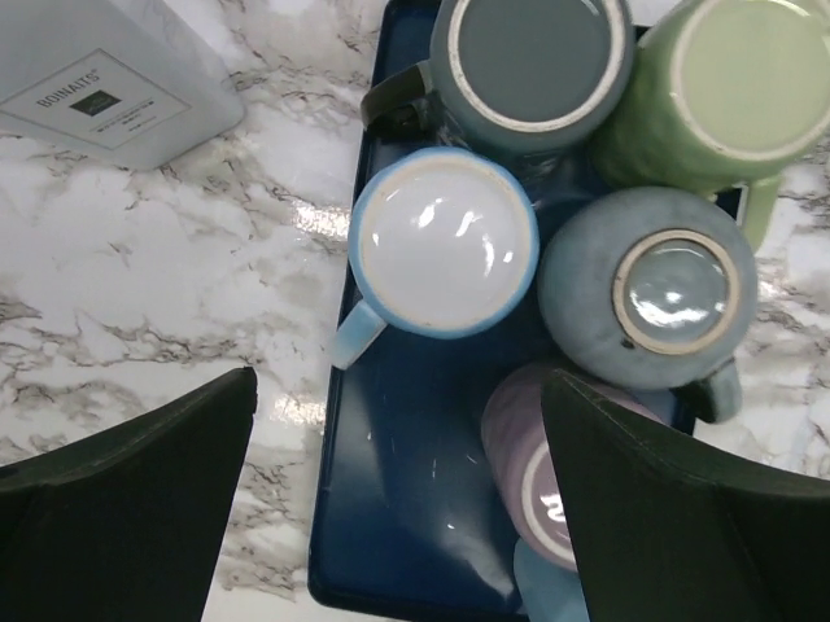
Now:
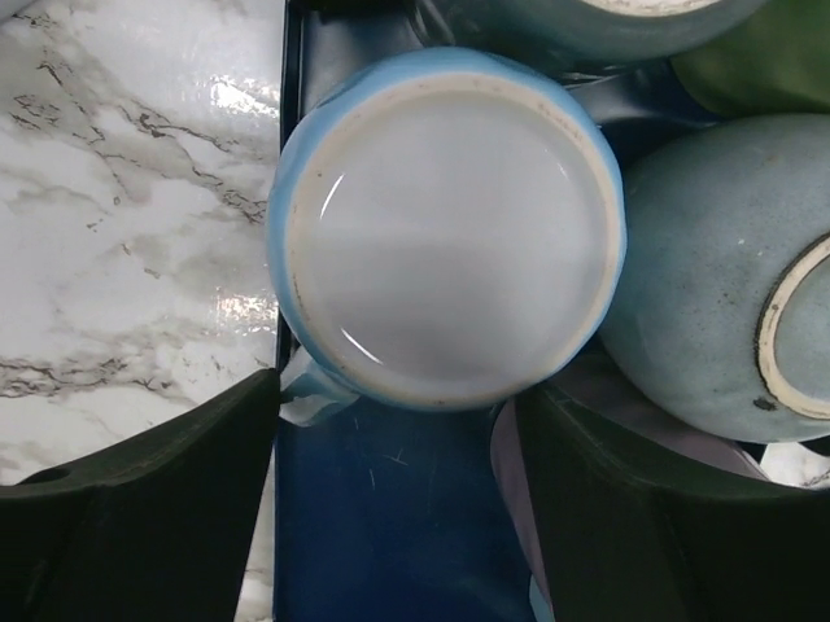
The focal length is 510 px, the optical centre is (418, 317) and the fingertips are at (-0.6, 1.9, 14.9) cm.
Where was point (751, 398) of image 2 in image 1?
[619, 340]
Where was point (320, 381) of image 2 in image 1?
[365, 310]
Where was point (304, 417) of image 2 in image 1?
[349, 357]
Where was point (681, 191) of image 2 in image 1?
[576, 224]
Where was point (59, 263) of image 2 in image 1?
[209, 274]
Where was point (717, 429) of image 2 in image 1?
[608, 372]
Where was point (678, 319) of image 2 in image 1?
[575, 292]
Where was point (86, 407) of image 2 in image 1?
[205, 373]
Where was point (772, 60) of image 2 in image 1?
[631, 158]
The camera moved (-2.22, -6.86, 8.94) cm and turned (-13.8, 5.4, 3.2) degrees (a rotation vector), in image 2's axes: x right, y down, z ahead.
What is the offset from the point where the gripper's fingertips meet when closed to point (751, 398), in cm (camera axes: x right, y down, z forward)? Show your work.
Same point in image 1: (619, 340)
Lens distortion: small
Corrected for the turn = (619, 340) rotated by (13.8, -5.4, -3.2) degrees = (566, 207)
Disparity in y = 207 - 398 = -191 px
Pixels from centre = 207 - 317 = -110 px
Depth = (focal length * move down - pixels from centre * move ahead) / disparity = (510 * (-6.86) - (-110) * 8.94) / (-191) = (-3498.6 - (-983.4)) / (-191) = -2515.2 / (-191) = 13.2 cm
Right of the camera = (x - centre x) * depth / focal length = (751 - 418) * 13.2 / 510 = 8.6 cm
Down from the camera = (y - centre y) * depth / focal length = (398 - 317) * 13.2 / 510 = 2.1 cm
From the fingertips = (right, down, depth) - fingertips = (8.6, 2.1, 13.2) - (-0.6, 1.9, 14.9) = (9.2, 0.2, -1.7) cm
Between the fingers? no
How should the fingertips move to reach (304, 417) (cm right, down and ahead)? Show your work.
Same point in image 1: (349, 357)
Lens distortion: small
Corrected for the turn = (349, 357) rotated by (13.8, -5.4, -3.2) degrees = (297, 238)
Disparity in y = 238 - 417 = -179 px
Pixels from centre = 238 - 317 = -79 px
Depth = (focal length * move down - pixels from centre * move ahead) / disparity = (510 * (-6.86) - (-79) * 8.94) / (-179) = (-3498.6 - (-706.26)) / (-179) = -2792.34 / (-179) = 15.6 cm
Right of the camera = (x - centre x) * depth / focal length = (304 - 418) * 15.6 / 510 = -3.5 cm
Down from the camera = (y - centre y) * depth / focal length = (417 - 317) * 15.6 / 510 = 3.1 cm
From the fingertips = (right, down, depth) - fingertips = (-3.5, 3.1, 15.6) - (-0.6, 1.9, 14.9) = (-2.9, 1.2, 0.7) cm
Between the fingers? maybe
